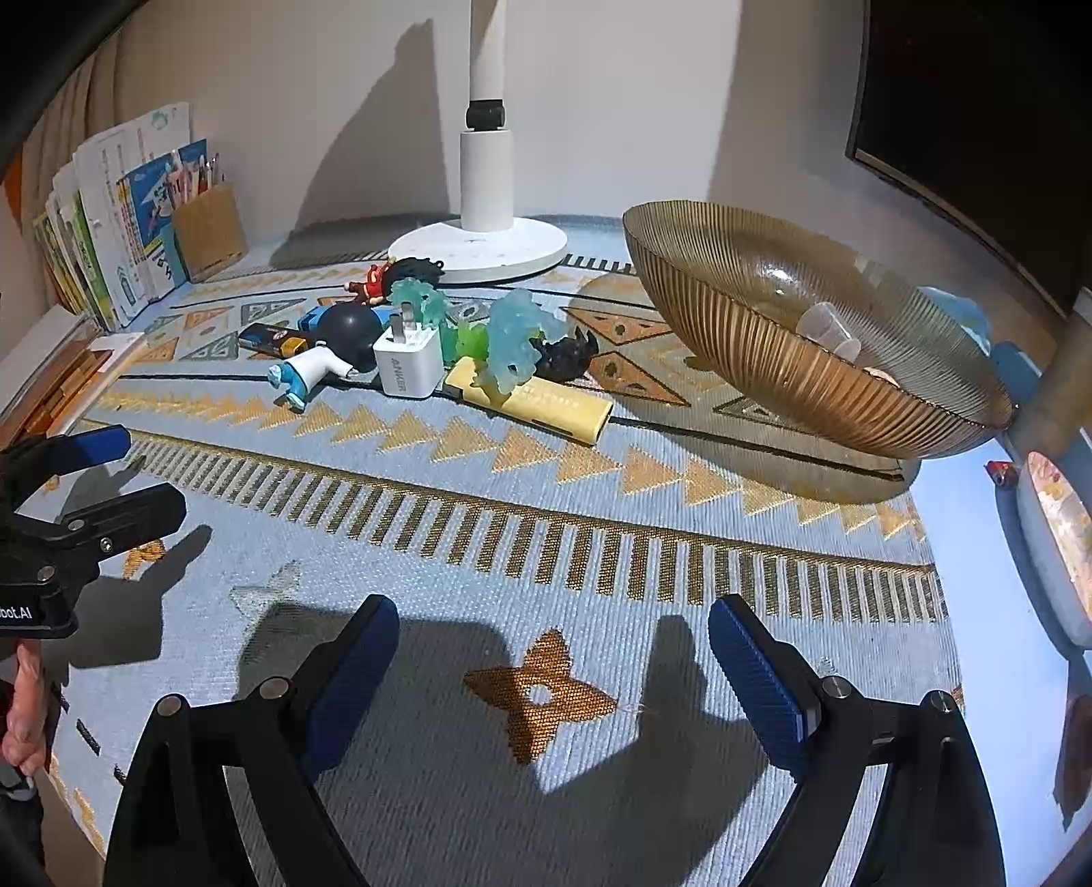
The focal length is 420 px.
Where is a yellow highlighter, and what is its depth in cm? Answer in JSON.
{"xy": [578, 414], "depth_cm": 17.6}
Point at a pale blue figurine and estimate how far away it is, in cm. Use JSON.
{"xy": [517, 318], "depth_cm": 17.7}
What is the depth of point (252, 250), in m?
0.41
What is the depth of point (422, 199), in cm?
38.0
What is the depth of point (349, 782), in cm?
9.0
